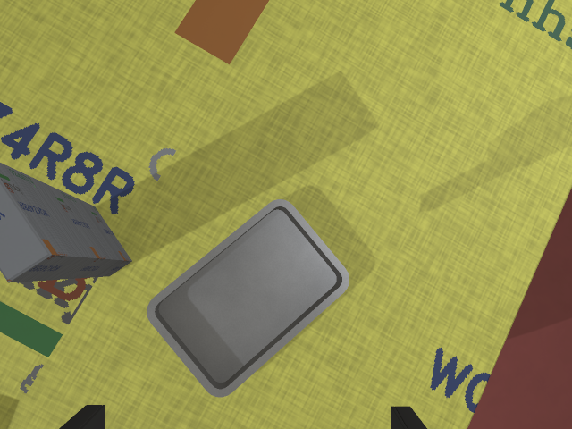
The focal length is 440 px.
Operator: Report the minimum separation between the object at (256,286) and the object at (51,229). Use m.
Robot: 0.026
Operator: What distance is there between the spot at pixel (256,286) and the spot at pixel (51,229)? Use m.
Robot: 0.135
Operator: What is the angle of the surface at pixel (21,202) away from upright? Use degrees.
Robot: 1
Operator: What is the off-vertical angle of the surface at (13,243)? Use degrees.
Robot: 90
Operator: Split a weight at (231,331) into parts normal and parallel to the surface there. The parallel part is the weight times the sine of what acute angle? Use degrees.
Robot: 0
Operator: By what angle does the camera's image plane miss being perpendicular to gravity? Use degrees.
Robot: 10
